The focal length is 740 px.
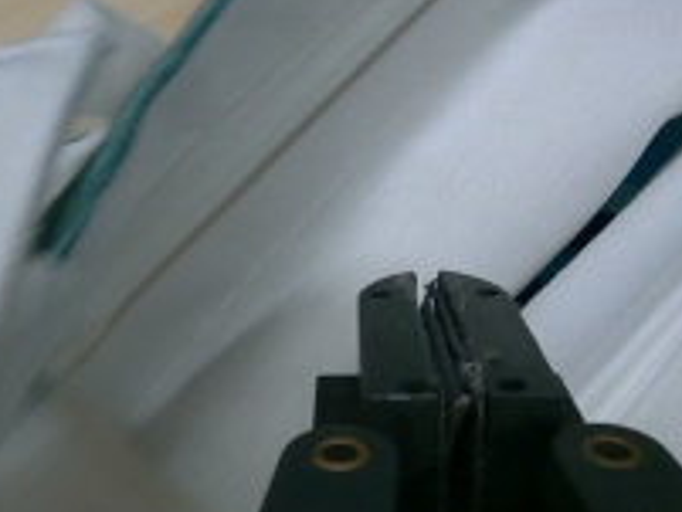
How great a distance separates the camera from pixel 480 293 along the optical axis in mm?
111

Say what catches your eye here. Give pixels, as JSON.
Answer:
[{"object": "tote bag", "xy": [602, 130]}]

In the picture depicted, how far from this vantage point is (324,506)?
6.3 centimetres

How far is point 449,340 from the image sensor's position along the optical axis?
0.309 feet

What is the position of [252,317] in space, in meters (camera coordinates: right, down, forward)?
(-0.020, 0.014, 0.167)

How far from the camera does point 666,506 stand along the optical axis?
61mm

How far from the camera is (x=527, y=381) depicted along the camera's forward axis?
0.079 metres

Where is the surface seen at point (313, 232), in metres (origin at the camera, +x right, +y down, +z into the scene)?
(-0.006, -0.005, 0.167)

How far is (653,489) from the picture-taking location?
0.064 meters

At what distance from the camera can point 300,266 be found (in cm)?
16.7

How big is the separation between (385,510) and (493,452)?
19mm

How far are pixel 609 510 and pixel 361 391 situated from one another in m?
0.029

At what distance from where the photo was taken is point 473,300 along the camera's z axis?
0.107m

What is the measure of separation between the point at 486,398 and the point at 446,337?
0.065 feet
